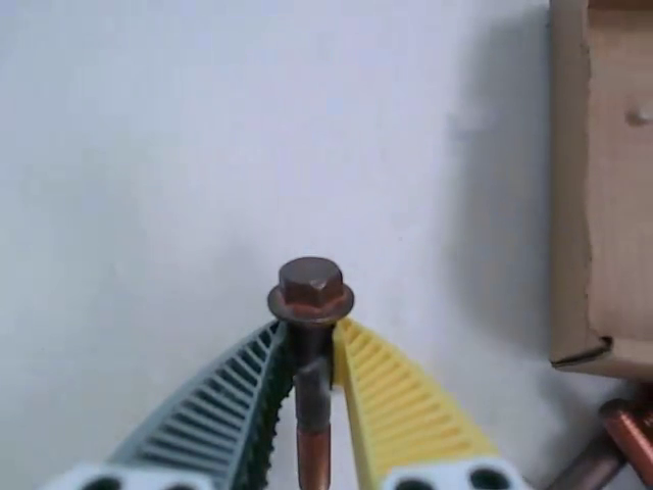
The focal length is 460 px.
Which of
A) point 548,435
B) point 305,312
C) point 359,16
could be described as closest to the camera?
point 305,312

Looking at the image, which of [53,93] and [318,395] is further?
[53,93]

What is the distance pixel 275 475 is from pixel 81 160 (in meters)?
0.136

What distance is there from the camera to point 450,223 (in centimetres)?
17.3

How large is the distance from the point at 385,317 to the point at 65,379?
10.8 cm

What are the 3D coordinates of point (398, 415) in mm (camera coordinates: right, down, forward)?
(14, 33, 91)

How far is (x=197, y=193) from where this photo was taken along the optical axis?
176 mm

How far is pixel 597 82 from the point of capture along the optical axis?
0.188m

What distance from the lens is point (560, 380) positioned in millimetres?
155

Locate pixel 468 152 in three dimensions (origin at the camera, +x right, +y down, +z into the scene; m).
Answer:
(0.057, -0.037, 0.183)

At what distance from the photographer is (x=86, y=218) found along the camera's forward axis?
17.2 centimetres

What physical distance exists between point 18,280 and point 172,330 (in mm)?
59

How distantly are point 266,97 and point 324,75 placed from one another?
0.088ft

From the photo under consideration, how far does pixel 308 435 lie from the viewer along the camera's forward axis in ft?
0.405

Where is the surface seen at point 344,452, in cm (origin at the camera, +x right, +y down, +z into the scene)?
(0.6, 6.5, 14.6)

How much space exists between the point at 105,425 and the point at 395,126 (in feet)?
0.492

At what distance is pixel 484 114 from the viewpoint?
0.189 meters

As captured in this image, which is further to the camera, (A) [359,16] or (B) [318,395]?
(A) [359,16]

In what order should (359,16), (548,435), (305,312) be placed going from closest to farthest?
(305,312) → (548,435) → (359,16)

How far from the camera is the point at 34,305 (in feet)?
0.527

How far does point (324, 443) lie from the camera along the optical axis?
12.5 cm

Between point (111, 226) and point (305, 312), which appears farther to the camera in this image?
point (111, 226)

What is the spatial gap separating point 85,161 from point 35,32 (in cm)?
7.2
